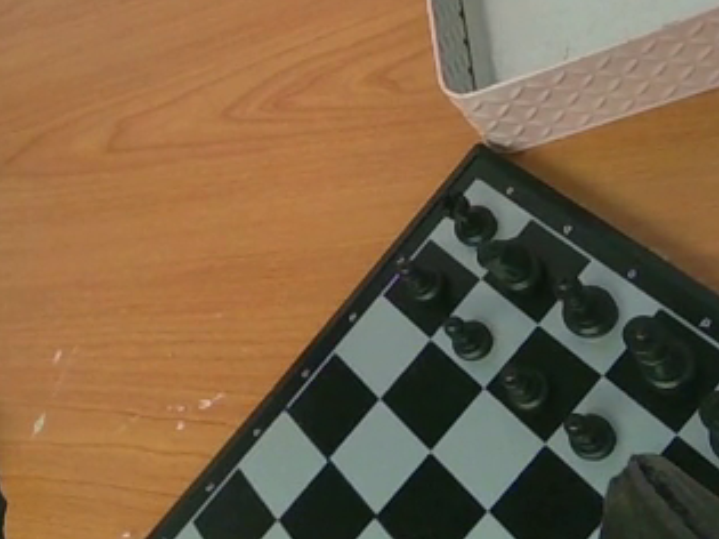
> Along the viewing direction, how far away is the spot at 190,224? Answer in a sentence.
From the viewpoint of this photo, the spot at 190,224 is 48.2 cm away.
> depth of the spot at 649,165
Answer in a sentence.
In this image, the depth of the spot at 649,165 is roughly 36.4 cm.
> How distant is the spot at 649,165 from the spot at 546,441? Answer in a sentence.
Measured point to point, the spot at 546,441 and the spot at 649,165 are 11.9 cm apart.
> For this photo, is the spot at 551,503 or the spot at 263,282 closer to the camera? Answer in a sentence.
Measured from the camera, the closer of the spot at 551,503 and the spot at 263,282 is the spot at 551,503.
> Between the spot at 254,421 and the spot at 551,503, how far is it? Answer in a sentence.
The segment joining the spot at 551,503 and the spot at 254,421 has a length of 13.5 cm.
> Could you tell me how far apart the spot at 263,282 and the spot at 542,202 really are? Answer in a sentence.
Taking depth into account, the spot at 263,282 and the spot at 542,202 are 14.7 cm apart.
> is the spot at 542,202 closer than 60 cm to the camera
yes
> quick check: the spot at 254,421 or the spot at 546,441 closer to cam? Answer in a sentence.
Depth-wise, of the spot at 254,421 and the spot at 546,441, the nearer is the spot at 546,441.
